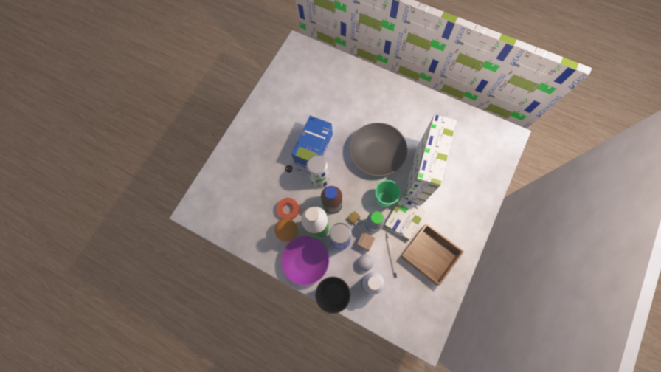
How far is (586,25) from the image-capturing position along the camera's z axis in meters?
2.045

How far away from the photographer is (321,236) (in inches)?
36.06

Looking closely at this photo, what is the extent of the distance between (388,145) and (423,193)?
21.0 cm

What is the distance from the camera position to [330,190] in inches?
33.76

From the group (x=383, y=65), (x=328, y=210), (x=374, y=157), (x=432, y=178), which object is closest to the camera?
(x=432, y=178)

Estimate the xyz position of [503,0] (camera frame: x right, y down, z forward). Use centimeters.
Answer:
(105.4, -113.1, 211.6)

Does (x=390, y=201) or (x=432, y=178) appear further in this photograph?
(x=390, y=201)

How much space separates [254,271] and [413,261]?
3.328 feet

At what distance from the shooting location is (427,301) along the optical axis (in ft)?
2.962

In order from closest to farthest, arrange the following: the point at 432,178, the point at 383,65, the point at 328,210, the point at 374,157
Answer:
the point at 432,178
the point at 328,210
the point at 374,157
the point at 383,65

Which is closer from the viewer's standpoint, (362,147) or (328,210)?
(328,210)

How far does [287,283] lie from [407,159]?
0.487 metres

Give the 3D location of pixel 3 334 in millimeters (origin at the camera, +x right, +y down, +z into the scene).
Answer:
(-1579, 717, 1676)

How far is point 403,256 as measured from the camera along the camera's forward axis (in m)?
0.897

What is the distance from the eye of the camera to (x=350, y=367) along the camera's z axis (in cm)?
158.2

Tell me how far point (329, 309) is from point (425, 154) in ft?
1.424

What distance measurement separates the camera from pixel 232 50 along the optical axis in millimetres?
2084

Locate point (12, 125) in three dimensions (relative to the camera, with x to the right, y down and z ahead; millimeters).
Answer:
(-1828, -345, 1993)

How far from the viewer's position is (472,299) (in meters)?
1.308

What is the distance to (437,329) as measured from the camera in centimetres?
88.3

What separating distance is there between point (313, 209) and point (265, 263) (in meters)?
0.267

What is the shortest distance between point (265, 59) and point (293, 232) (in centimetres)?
146.3
